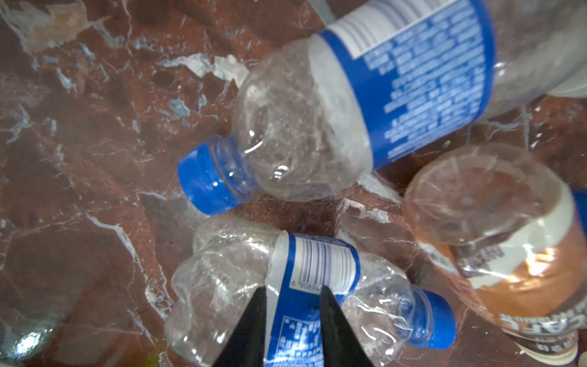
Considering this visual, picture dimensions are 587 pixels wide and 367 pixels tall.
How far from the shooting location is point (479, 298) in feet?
0.316

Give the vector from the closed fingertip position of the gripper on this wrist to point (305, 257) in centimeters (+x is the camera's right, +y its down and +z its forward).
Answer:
(0.7, -1.8, 0.3)

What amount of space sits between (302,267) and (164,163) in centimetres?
9.4

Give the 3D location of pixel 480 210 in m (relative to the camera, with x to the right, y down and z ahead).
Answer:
(0.073, 0.010, 0.080)

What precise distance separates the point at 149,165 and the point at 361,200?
0.422 feet

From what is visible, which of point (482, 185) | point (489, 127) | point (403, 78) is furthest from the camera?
point (489, 127)

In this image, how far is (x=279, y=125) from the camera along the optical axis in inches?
2.70

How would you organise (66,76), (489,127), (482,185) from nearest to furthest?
(482,185) < (66,76) < (489,127)

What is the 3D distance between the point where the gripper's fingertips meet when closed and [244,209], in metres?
0.057

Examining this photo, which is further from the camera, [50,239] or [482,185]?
[50,239]

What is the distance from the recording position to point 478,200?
0.082 m

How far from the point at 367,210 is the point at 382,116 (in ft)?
0.266

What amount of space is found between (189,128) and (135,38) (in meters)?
0.046

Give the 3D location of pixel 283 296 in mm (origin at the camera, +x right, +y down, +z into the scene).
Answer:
(-4, 47, 91)

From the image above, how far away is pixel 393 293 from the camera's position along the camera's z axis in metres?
0.112

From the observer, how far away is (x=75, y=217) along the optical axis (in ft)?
0.401

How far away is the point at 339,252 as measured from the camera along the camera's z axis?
0.106 m

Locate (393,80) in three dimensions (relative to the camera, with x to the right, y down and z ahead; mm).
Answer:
(30, -28, 61)

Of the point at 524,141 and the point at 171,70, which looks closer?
the point at 171,70

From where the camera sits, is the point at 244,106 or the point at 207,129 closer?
the point at 244,106

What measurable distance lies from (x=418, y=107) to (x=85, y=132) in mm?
159

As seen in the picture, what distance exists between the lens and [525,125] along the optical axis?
12.8cm

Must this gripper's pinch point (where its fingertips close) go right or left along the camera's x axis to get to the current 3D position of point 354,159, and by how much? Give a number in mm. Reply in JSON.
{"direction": "right", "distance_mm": 22}

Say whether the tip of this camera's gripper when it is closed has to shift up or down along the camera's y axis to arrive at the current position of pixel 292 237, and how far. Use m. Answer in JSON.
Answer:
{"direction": "up", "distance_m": 0.026}

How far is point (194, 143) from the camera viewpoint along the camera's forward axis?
0.117 m

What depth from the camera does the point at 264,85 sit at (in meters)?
0.068

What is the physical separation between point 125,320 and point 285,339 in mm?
125
